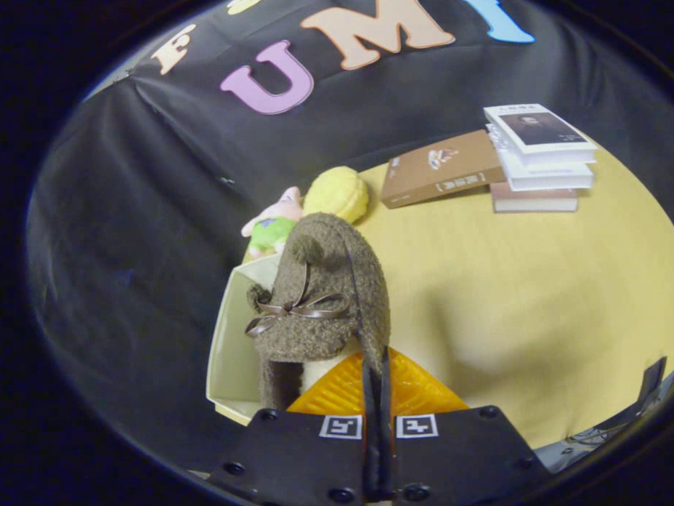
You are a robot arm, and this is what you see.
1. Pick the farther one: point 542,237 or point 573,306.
Point 542,237 lies farther out.
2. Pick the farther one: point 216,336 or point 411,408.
Point 216,336 lies farther out.
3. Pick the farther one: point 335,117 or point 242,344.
Point 335,117 lies farther out.
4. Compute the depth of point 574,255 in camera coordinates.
Somewhere near 22.7 cm.
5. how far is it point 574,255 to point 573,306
About 9.6 cm apart.
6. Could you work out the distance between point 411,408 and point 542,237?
Close to 37.8 cm.
